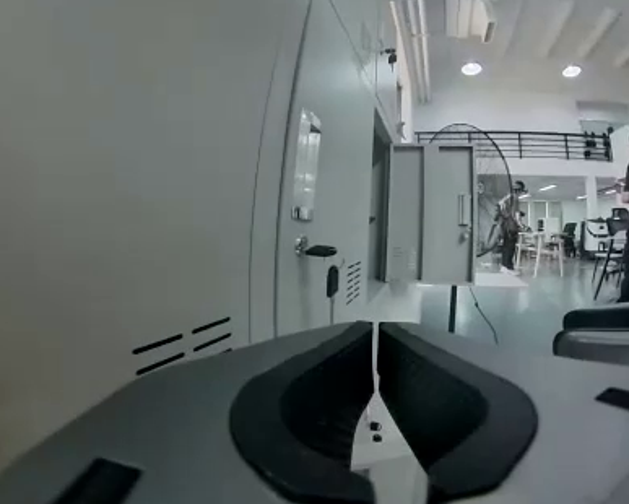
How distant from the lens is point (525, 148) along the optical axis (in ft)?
13.192

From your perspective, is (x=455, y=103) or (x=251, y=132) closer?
(x=251, y=132)

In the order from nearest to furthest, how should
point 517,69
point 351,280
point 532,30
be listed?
point 351,280
point 532,30
point 517,69

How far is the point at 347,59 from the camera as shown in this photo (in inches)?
11.13

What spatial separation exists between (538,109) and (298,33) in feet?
22.065

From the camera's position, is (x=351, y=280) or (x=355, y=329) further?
(x=351, y=280)

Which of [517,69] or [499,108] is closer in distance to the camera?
[517,69]

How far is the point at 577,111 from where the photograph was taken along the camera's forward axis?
2.917 metres

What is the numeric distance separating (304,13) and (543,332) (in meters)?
2.741

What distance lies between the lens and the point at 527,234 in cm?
331.2

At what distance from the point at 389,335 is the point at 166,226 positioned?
117 mm

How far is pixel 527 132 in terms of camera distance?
12.587ft

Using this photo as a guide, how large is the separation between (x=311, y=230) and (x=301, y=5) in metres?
0.230

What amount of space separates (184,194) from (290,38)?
0.551 feet

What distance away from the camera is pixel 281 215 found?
0.678 feet

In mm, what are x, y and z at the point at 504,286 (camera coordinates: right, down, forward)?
(2574, 611, 2797)

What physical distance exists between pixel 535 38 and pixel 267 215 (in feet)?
19.987

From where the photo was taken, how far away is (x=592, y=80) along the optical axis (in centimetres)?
225.1

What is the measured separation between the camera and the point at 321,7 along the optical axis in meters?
0.197

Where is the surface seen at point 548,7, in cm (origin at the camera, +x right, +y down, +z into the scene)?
(374.3, -402.6, 155.0)

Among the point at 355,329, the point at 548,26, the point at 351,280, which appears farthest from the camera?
the point at 548,26

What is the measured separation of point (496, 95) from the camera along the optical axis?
3.872 m

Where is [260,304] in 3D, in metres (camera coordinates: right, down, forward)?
(-0.041, 0.041, 0.195)
